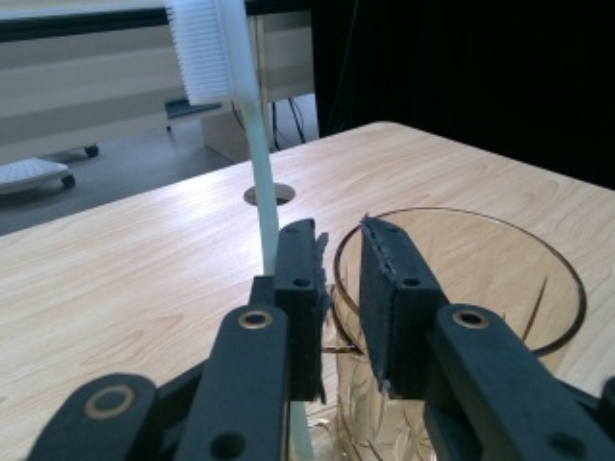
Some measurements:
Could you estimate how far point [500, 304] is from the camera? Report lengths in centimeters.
16.6 centimeters
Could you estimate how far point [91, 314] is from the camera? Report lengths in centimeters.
26.4 centimeters
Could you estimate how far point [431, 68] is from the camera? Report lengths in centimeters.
136.3 centimeters
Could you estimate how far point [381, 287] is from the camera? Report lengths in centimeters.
8.4 centimeters
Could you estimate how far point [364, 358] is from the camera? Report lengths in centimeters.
10.6 centimeters
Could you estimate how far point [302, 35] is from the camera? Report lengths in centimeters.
156.9 centimeters
